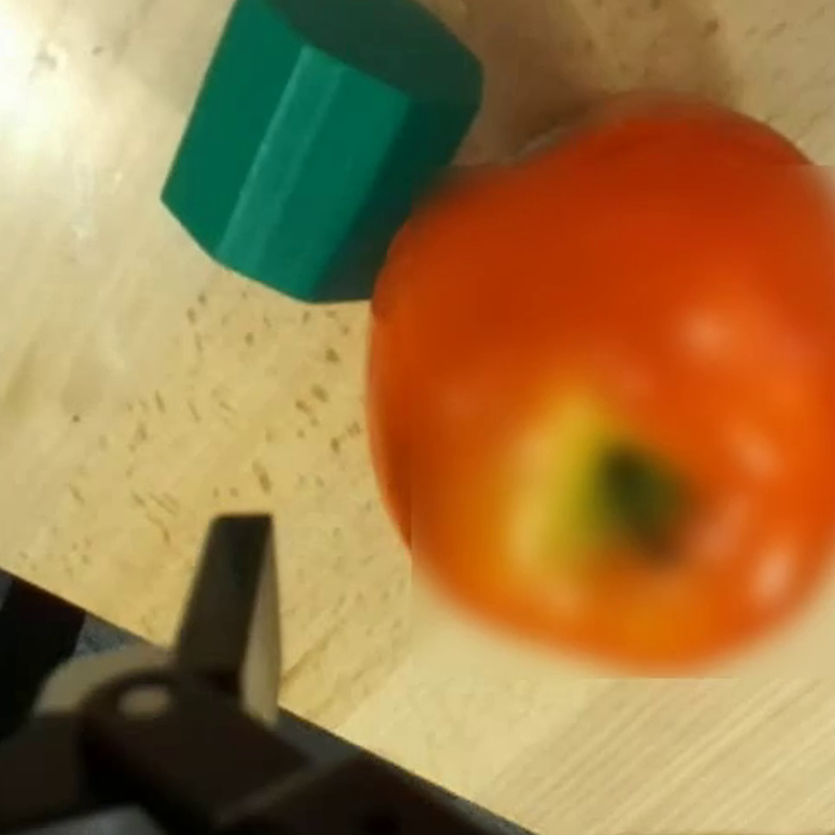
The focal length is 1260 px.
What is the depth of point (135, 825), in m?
0.103
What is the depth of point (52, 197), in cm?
24.1
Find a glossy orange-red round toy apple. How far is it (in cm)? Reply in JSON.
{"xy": [629, 393], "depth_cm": 15.1}
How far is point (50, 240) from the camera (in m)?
0.247
